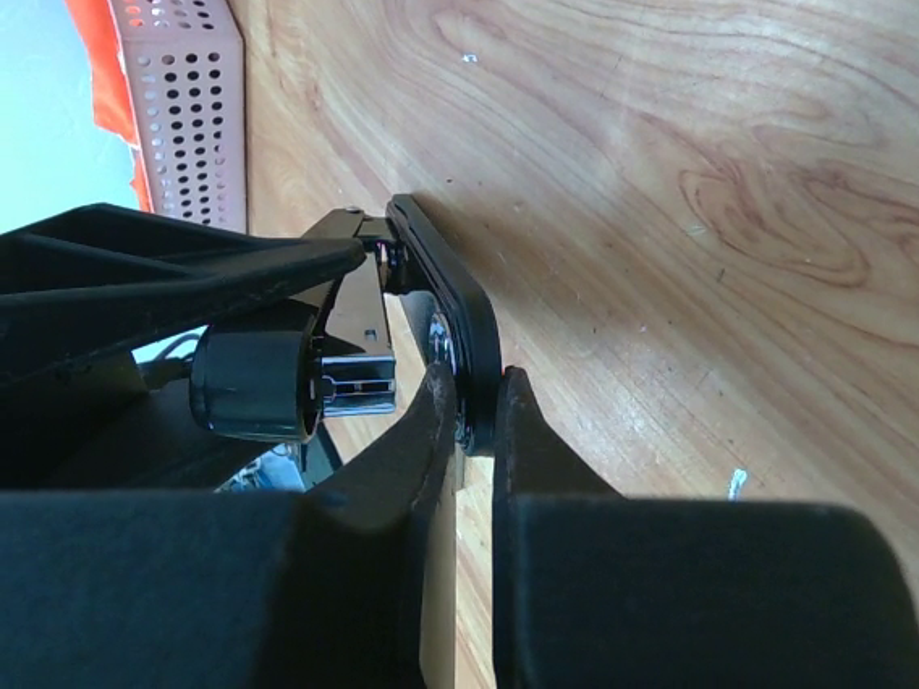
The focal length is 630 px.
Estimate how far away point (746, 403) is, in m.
0.138
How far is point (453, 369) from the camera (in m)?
0.155
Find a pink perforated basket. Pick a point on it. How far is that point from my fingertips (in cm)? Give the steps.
Where the fingertips would meet: pixel (485, 379), depth ≈ 14.9 cm
Pink perforated basket: pixel (173, 25), depth ≈ 45.9 cm
Ahead = object depth − fingertip depth = 45.9 − 14.9 = 31.0 cm
Right of the fingertips ≈ -24.4 cm
Down from the fingertips ≈ -22.0 cm
Distance = √(ahead² + right² + down²) = √(31.0² + (-24.4)² + (-22.0)²) = 45.2 cm
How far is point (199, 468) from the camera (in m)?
0.149
